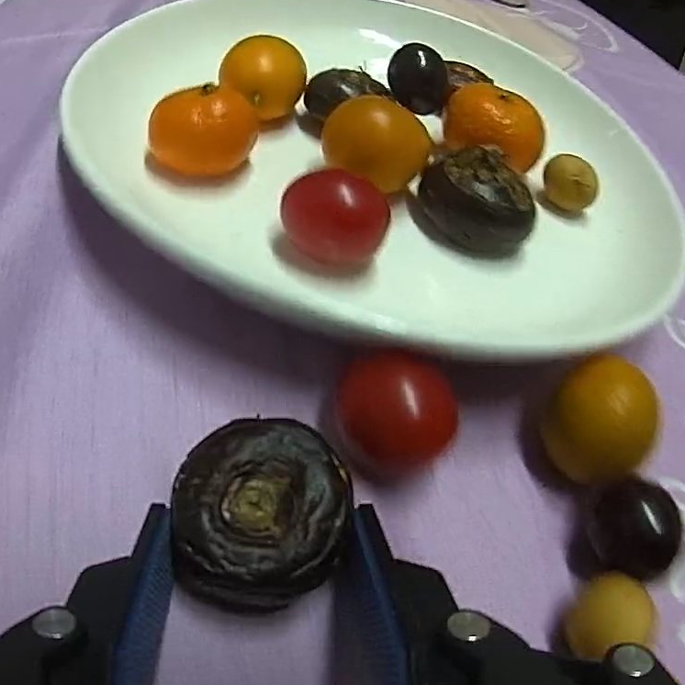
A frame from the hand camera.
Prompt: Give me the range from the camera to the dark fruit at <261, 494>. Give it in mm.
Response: 111

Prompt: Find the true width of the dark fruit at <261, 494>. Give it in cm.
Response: 3.6

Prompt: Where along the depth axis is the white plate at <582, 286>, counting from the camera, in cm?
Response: 17.9

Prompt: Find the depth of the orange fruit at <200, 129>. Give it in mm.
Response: 172

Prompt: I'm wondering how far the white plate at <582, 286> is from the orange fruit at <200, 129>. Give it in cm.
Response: 14.5

